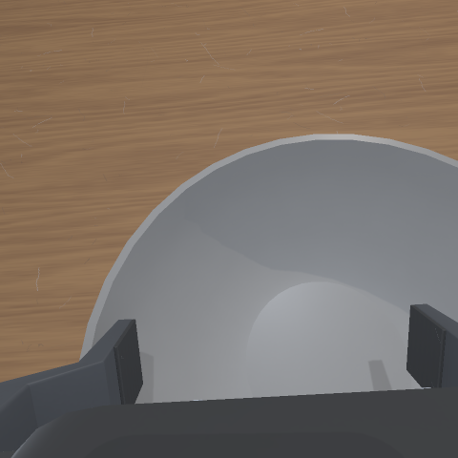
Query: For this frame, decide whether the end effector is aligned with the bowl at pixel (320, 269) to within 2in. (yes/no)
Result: yes
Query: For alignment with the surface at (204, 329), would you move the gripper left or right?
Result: left
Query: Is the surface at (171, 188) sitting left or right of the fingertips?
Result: left
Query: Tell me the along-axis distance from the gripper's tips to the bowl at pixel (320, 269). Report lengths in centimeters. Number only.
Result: 5.2
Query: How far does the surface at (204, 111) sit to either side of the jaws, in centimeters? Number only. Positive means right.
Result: -3.1
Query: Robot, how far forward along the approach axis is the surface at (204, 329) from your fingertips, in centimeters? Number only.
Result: 3.5
